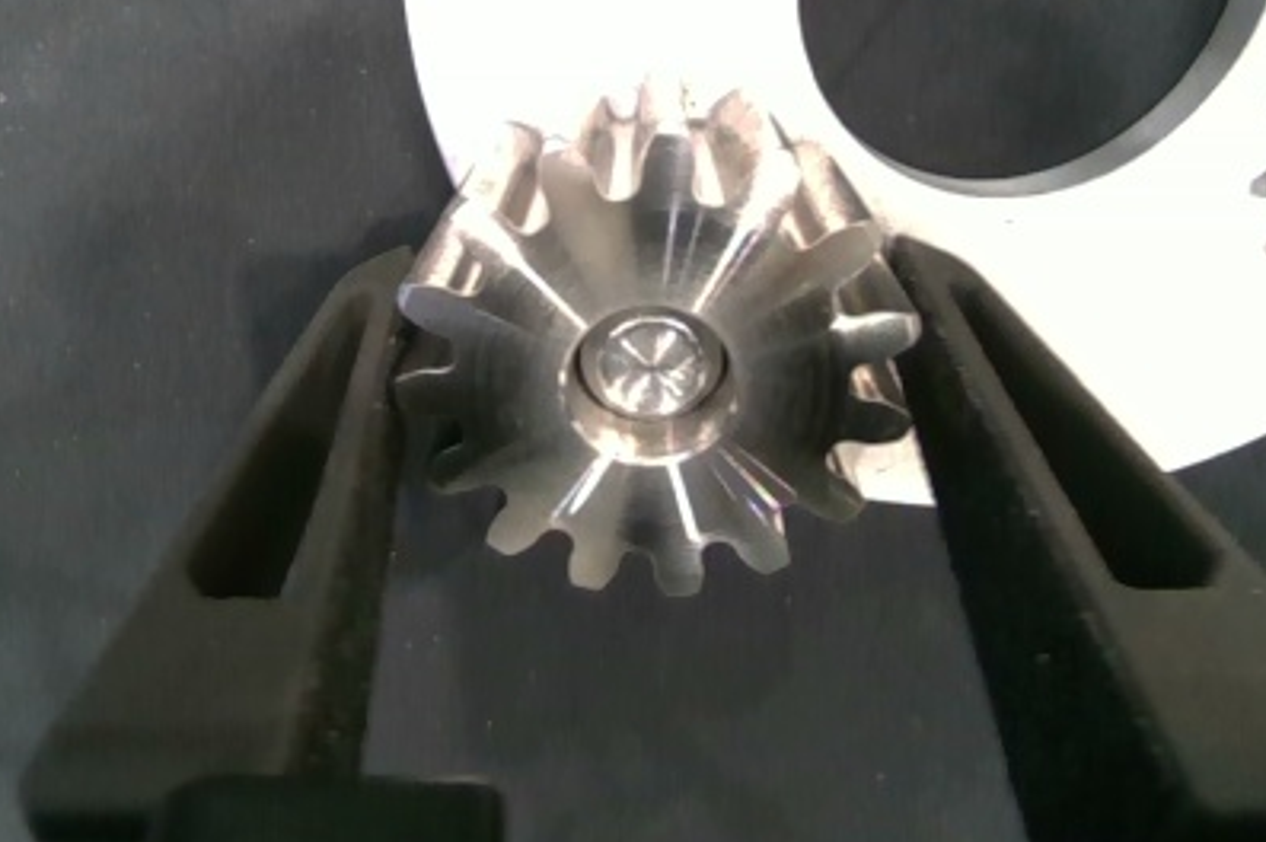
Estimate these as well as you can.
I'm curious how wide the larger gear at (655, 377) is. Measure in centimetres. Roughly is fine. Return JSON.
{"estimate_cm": 5}
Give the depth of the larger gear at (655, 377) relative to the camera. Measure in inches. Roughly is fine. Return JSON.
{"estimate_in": 4}
